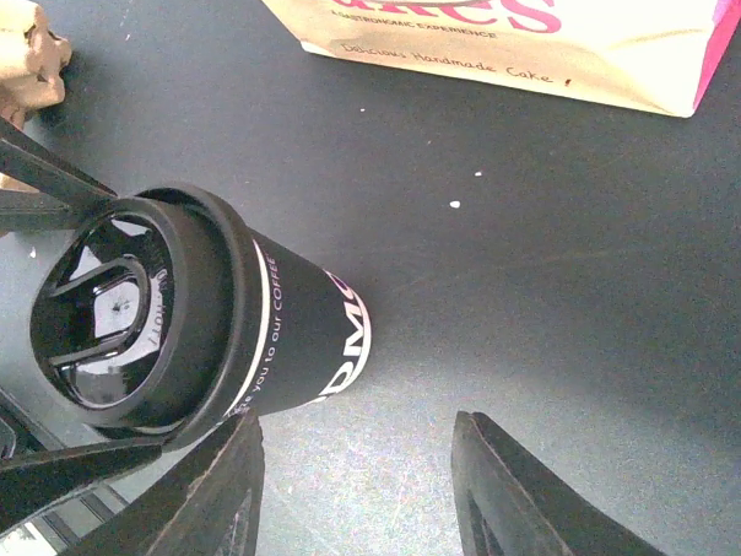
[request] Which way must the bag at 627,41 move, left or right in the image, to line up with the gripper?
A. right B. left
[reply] B
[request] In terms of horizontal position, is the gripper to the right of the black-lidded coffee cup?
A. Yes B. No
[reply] A
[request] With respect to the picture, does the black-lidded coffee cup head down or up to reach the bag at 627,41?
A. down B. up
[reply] B
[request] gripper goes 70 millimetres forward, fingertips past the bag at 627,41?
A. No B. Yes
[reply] A
